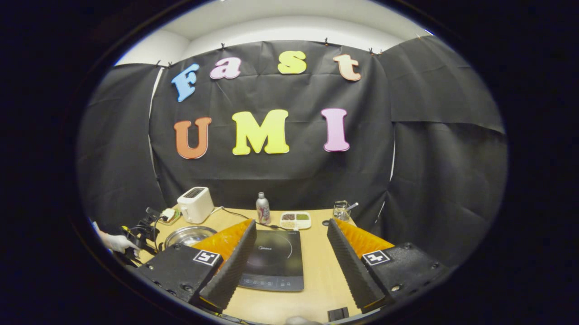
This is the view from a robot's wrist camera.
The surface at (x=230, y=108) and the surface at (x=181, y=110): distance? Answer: 17 in.
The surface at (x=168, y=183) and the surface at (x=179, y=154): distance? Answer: 13 in.
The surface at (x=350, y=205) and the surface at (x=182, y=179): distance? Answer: 50 in.
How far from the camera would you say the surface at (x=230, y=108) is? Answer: 33 in.
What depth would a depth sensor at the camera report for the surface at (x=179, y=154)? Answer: 33 in.
